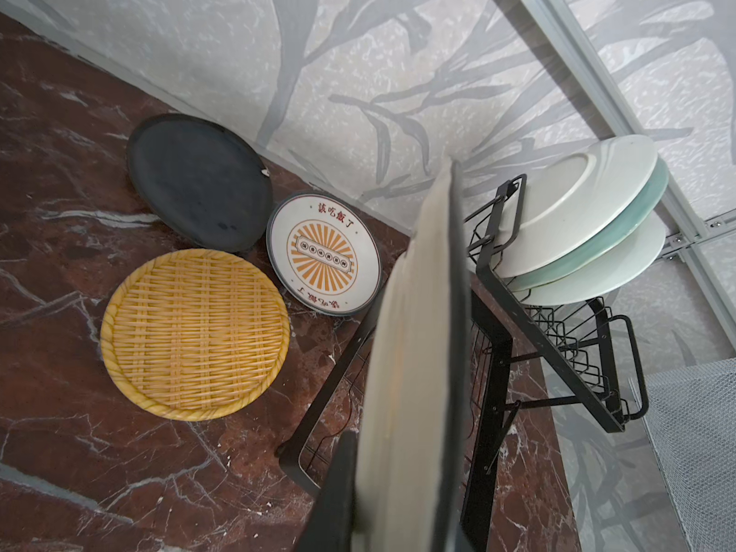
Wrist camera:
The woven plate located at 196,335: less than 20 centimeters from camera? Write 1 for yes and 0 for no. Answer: 0
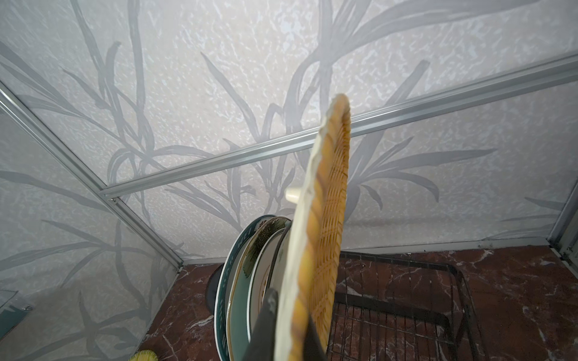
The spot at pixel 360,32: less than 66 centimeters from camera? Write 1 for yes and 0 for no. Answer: 1
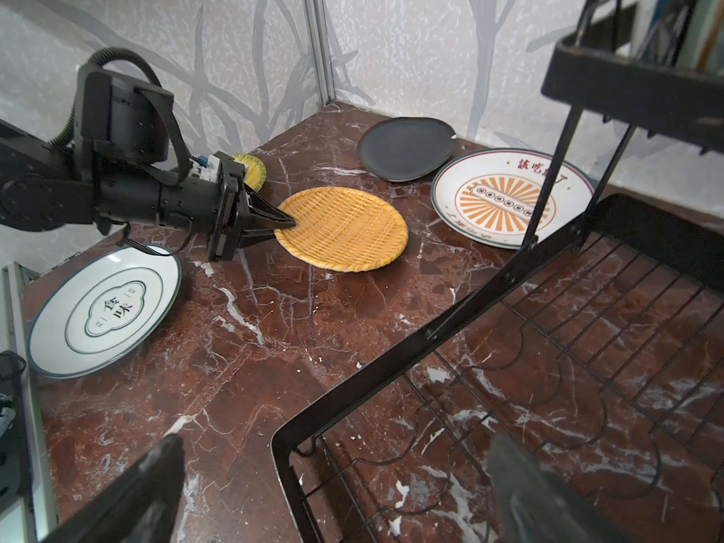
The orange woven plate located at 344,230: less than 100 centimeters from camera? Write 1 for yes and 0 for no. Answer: 1
